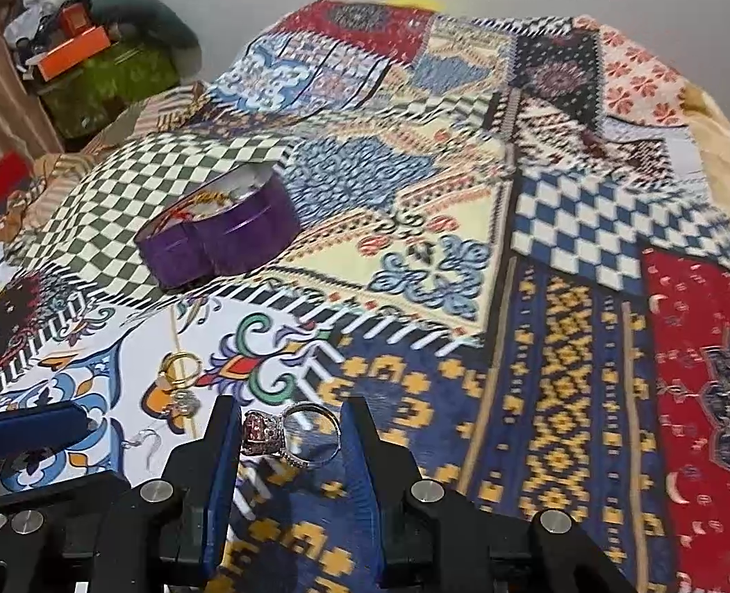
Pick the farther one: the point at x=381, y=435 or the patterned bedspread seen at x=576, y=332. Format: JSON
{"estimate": "patterned bedspread seen at x=576, y=332"}

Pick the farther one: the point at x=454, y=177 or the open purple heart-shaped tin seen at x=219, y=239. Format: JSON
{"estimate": "point at x=454, y=177"}

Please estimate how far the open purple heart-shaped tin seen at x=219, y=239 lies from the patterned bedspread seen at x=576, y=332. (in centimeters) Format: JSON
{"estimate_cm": 18.2}

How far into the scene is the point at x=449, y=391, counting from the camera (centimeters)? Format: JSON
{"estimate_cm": 15.6}

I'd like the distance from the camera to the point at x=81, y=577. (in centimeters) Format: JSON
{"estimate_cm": 5.3}

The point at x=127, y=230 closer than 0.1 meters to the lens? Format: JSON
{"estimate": false}

